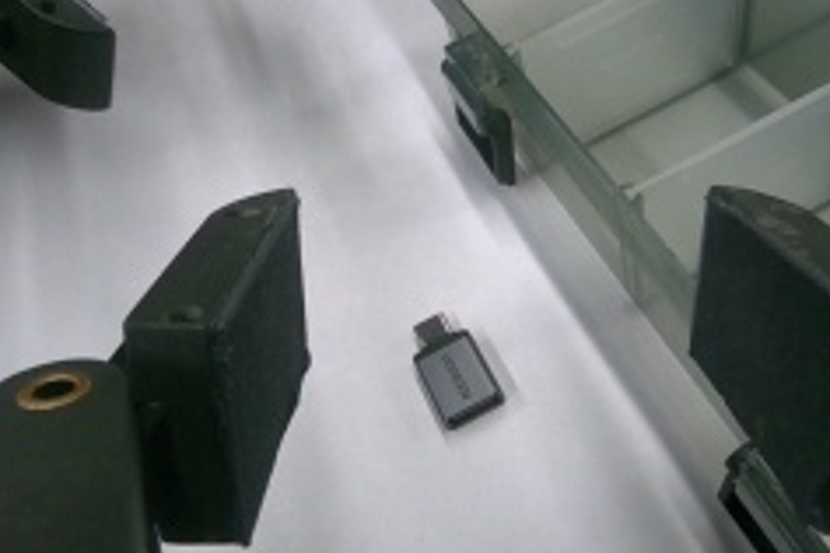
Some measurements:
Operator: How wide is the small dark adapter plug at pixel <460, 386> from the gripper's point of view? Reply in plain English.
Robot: Measured across, the small dark adapter plug at pixel <460, 386> comes to 0.013 metres.
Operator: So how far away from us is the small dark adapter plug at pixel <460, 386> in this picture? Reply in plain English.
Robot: The small dark adapter plug at pixel <460, 386> sits 0.165 metres from the camera.
